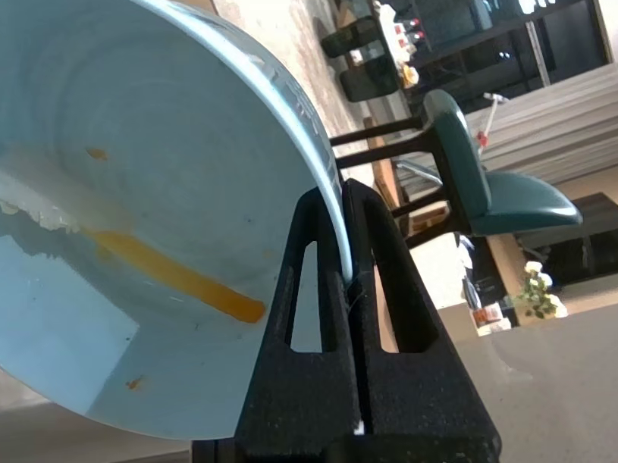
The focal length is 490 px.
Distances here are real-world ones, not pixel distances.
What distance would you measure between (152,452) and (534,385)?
1.403ft

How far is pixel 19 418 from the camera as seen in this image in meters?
0.511

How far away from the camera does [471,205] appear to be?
1.326 m

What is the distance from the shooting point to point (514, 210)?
1.340 metres

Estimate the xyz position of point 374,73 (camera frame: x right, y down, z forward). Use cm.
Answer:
(41.7, -100.3, 308.5)

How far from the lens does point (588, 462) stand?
0.464 m

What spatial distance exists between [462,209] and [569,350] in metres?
0.763

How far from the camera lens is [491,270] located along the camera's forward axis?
11.100ft

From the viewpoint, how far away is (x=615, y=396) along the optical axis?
1.711ft

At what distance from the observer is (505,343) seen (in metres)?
0.665

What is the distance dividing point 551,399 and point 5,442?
0.572 metres

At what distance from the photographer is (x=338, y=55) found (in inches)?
126.41

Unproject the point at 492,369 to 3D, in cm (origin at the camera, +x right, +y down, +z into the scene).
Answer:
(23.3, 17.5, 63.0)

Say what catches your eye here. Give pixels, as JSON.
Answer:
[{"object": "dish", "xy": [40, 95]}, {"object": "orange stick", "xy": [177, 277]}]
